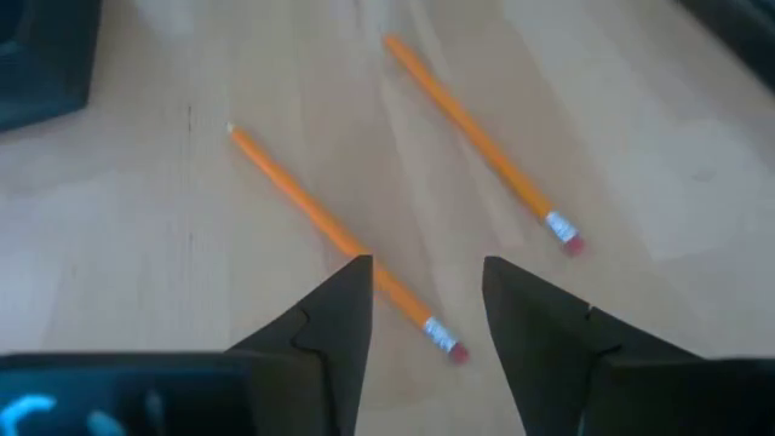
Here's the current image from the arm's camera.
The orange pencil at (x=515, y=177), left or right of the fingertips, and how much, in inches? It's 2.2 inches to the right.
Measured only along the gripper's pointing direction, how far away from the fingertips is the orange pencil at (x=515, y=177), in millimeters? About 101 millimeters, forward only.
